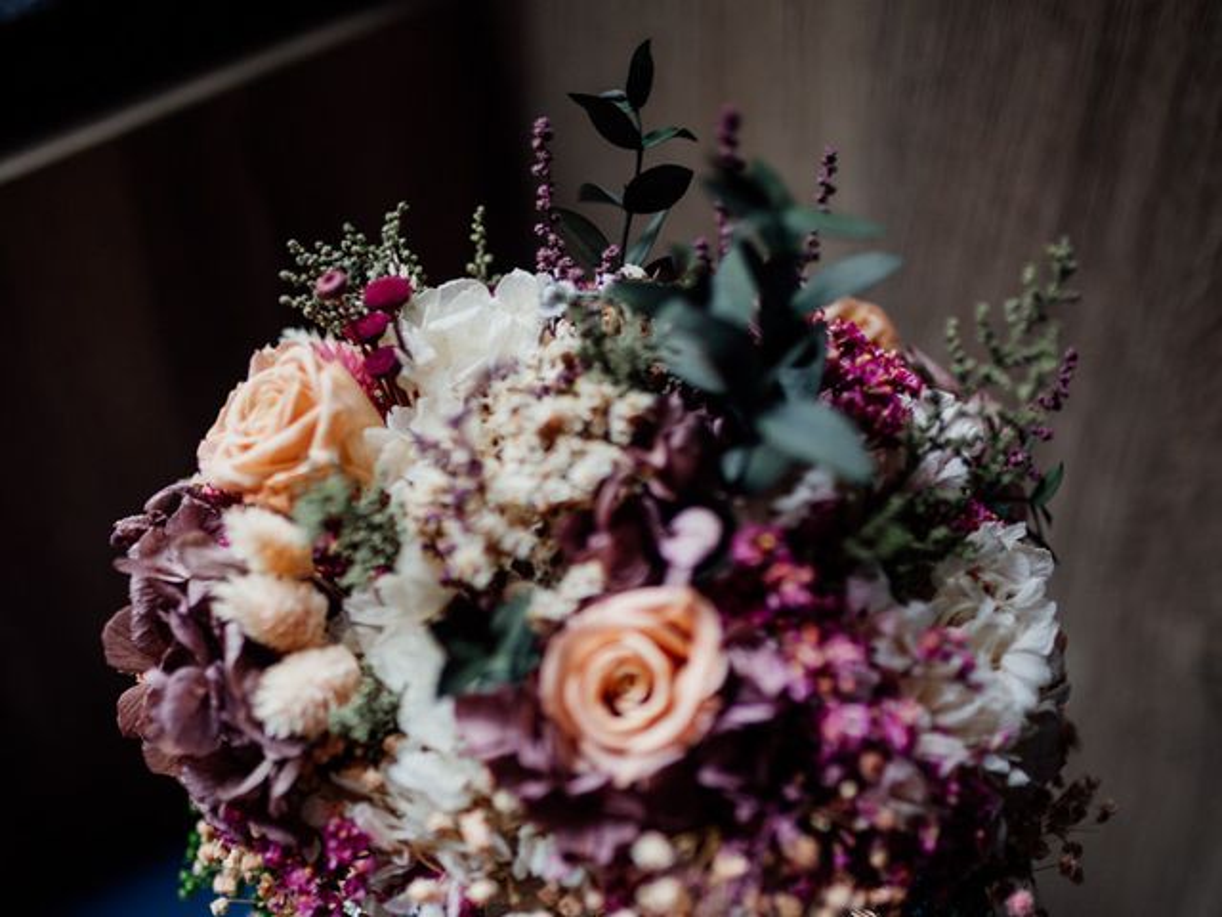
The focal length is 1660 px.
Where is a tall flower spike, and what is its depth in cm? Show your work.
Location: (547, 211)
Endpoints: (537, 119), (556, 277)
Span in the image = √((556 - 537)² + (277 - 119)²) = 159 px
Physical span ≈ 5.0 cm
Depth = focal length × physical span / span in the image = 1660 × 5.0 / 159 = 52.2 cm
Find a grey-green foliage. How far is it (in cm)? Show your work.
Location: (764, 331)
Endpoints: (749, 167), (779, 476)
Span in the image = √((779 - 749)² + (476 - 167)²) = 310 px
Physical span ≈ 8.1 cm
Depth = focal length × physical span / span in the image = 1660 × 8.1 / 310 = 43.4 cm
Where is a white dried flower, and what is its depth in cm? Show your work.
Location: (466, 337)
Endpoints: (409, 386), (539, 277)
Span in the image = √((539 - 409)² + (386 - 277)²) = 170 px
Physical span ≈ 5.1 cm
Depth = focal length × physical span / span in the image = 1660 × 5.1 / 170 = 49.8 cm
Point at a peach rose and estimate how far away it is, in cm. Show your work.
Location: (634, 679)
Endpoints: (579, 757), (697, 593)
Span in the image = √((697 - 579)² + (757 - 593)²) = 202 px
Physical span ≈ 5.1 cm
Depth = focal length × physical span / span in the image = 1660 × 5.1 / 202 = 41.9 cm
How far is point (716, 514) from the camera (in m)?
0.436
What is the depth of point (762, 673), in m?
0.418
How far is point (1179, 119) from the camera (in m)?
0.561
